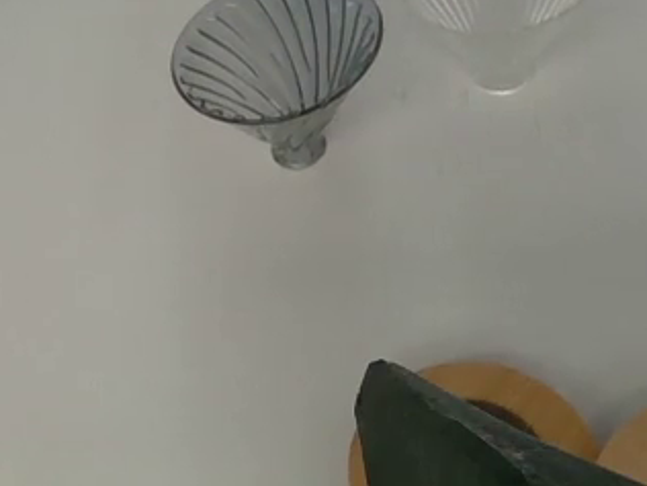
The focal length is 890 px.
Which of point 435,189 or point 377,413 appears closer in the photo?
point 377,413

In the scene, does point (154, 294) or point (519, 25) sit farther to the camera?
point (519, 25)

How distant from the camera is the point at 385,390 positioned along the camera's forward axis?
0.458 feet

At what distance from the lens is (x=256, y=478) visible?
1.379 ft

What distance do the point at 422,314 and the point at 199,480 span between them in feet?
0.451

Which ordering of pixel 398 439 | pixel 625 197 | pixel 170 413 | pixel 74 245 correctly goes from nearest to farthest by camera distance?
pixel 398 439, pixel 170 413, pixel 625 197, pixel 74 245

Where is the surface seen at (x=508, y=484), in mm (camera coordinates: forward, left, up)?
(99, -19, -26)

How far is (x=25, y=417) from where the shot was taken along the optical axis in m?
0.454

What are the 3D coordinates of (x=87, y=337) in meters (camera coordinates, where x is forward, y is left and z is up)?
(0.479, 0.132, -0.053)

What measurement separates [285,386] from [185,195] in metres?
0.142

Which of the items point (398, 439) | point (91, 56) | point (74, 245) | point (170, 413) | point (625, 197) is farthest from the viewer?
point (91, 56)

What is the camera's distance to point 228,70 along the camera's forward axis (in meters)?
0.492

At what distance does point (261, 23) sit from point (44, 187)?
0.173m

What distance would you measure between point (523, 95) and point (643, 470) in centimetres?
23.3

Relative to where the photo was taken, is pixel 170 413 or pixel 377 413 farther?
pixel 170 413

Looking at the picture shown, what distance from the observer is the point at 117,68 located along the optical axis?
59.9 cm

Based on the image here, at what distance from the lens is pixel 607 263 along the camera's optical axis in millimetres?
462

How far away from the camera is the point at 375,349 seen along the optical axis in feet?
1.481

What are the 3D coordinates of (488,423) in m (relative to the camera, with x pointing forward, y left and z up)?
(0.118, -0.020, -0.023)

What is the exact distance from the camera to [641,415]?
38.2 cm

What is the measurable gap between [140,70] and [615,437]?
37.5cm

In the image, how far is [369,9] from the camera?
0.463 meters

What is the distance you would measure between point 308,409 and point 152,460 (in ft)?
0.267
